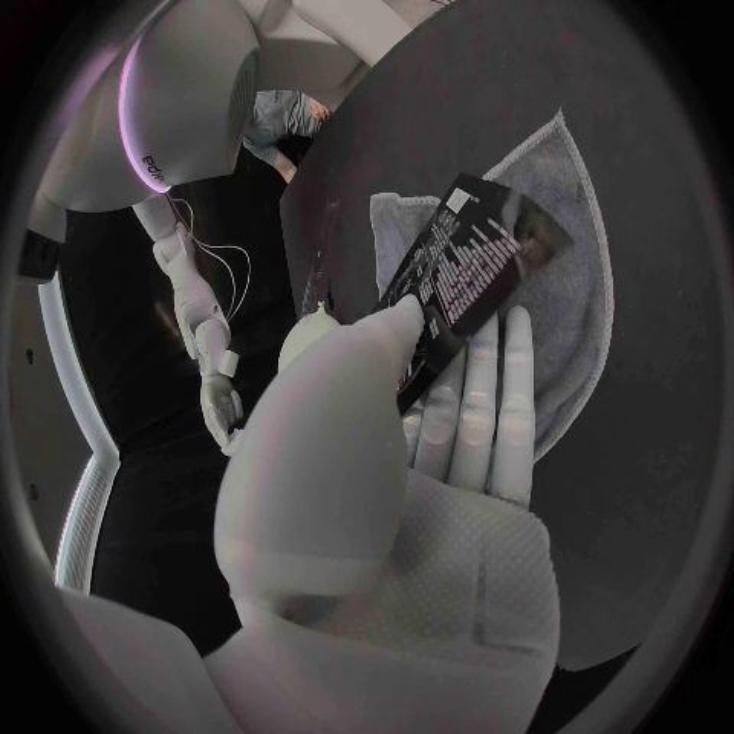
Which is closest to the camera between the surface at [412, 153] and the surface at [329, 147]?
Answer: The surface at [412, 153].
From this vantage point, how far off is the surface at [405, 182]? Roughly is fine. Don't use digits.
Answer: Nineteen centimetres.
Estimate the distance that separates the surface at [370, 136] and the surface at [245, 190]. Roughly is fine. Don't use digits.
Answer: One hundred nineteen centimetres.
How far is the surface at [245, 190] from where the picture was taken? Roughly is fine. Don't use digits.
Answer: Ninety-two centimetres.
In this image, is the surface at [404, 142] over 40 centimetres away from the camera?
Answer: No.
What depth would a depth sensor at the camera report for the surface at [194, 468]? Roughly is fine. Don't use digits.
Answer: Eighty-six centimetres.
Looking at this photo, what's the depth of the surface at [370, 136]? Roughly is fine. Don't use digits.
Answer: Twenty centimetres.
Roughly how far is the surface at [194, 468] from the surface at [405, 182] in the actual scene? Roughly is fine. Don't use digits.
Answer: One hundred thirty-six centimetres.
